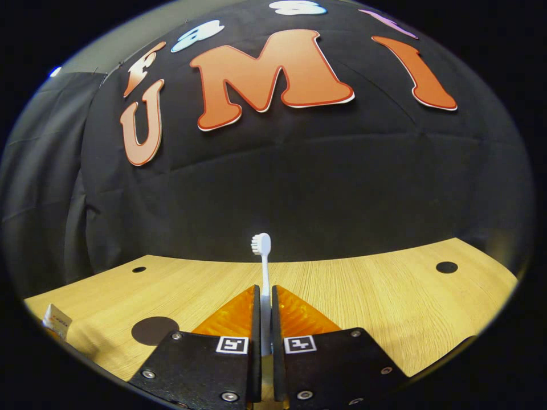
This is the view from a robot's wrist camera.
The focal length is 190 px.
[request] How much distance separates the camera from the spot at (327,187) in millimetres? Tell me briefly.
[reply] I'd estimate 389 mm.
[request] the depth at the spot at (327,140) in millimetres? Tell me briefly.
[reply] It's roughly 358 mm from the lens.
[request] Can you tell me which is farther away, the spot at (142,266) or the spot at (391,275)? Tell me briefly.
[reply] It would be the spot at (142,266).
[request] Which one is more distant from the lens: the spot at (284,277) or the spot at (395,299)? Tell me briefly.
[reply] The spot at (284,277) is farther.
